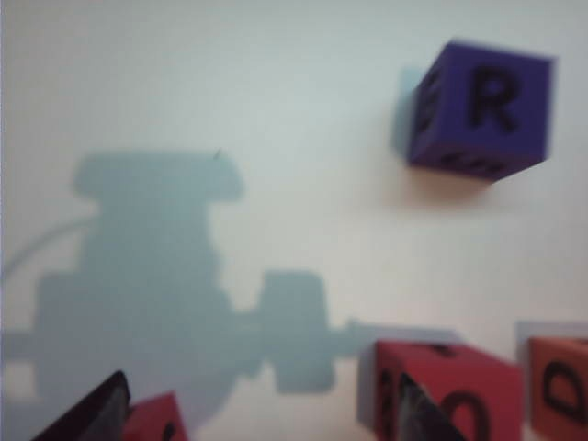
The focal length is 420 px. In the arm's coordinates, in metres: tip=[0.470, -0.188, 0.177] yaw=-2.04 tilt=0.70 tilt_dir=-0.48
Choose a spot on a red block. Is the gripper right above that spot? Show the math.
Red block: at (474, 386)
Spot straight below the gripper: (279, 340)
Error right in the picture: about 0.082 m
Error up in the picture: about -0.012 m
Picture right, in the arm's axes = (cos(yaw), sin(yaw)) = (cos(-2.04), sin(-2.04)) = (-0.452, -0.892)
Picture up, in the arm's axes = (-sin(yaw), cos(yaw)) = (0.892, -0.452)
Move = error right * picture right + error up * picture up = 0.082 * (-0.452, -0.892) + (-0.012) * (0.892, -0.452) = (-0.048, -0.068) m
Target = tip + move = (0.470, -0.188) + (-0.048, -0.068) = (0.422, -0.256) m
Length of the move = sqrt((-0.048)^2 + (-0.068)^2) = 0.083 m
Lined up (within 0.02 m)? 0.083 >= 0.02, so no
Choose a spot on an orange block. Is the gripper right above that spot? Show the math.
Orange block: at (558, 358)
Spot straight below the gripper: (279, 340)
Error right in the picture: about 0.135 m
Error up in the picture: about -0.003 m
Picture right, in the arm's axes = (cos(yaw), sin(yaw)) = (cos(-2.04), sin(-2.04)) = (-0.452, -0.892)
Picture up, in the arm's axes = (-sin(yaw), cos(yaw)) = (0.892, -0.452)
Move = error right * picture right + error up * picture up = 0.135 * (-0.452, -0.892) + (-0.003) * (0.892, -0.452) = (-0.064, -0.119) m
Target = tip + move = (0.470, -0.188) + (-0.064, -0.119) = (0.406, -0.307) m
Length of the move = sqrt((-0.064)^2 + (-0.119)^2) = 0.135 m
Lined up (within 0.02 m)? 0.135 >= 0.02, so no
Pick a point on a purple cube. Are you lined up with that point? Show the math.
Purple cube: at (482, 98)
Spot straight below the gripper: (279, 340)
Error right in the picture: about 0.089 m
Error up in the picture: about 0.111 m
Picture right, in the arm's axes = (cos(yaw), sin(yaw)) = (cos(-2.04), sin(-2.04)) = (-0.452, -0.892)
Picture up, in the arm's axes = (-sin(yaw), cos(yaw)) = (0.892, -0.452)
Move = error right * picture right + error up * picture up = 0.089 * (-0.452, -0.892) + 0.111 * (0.892, -0.452) = (0.059, -0.130) m
Target = tip + move = (0.470, -0.188) + (0.059, -0.130) = (0.529, -0.318) m
Length of the move = sqrt(0.059^2 + (-0.130)^2) = 0.143 m
Lined up (within 0.02 m)? 0.143 >= 0.02, so no
